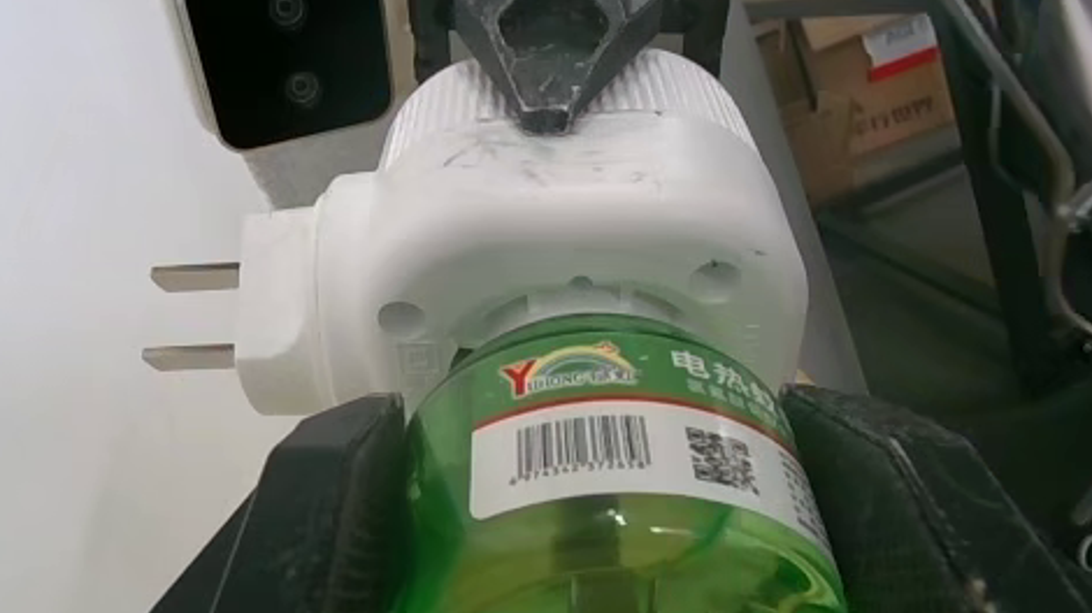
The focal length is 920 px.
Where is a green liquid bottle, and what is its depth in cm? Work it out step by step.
Position in the image: (619, 607)
Endpoints: (412, 546), (825, 546)
Apparent size = 825 - 412 = 413 px
Actual size ≈ 3.4 cm
Depth = focal length * actual size / apparent size = 920 * 3.4 / 413 = 7.6 cm
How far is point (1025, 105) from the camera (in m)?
0.900
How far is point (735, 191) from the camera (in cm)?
10.3
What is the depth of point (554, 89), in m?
0.112
